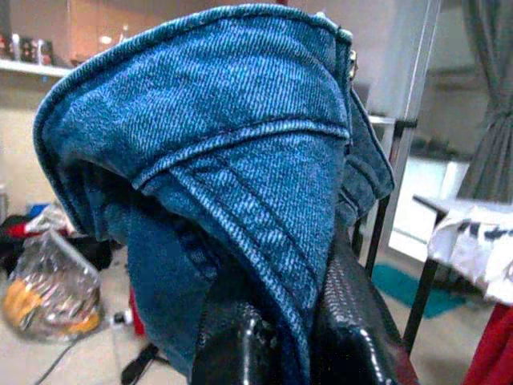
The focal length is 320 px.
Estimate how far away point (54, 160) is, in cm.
9.8
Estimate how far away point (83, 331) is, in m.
1.144
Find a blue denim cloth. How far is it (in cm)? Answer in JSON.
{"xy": [202, 144], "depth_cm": 6.7}
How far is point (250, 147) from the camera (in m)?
0.066
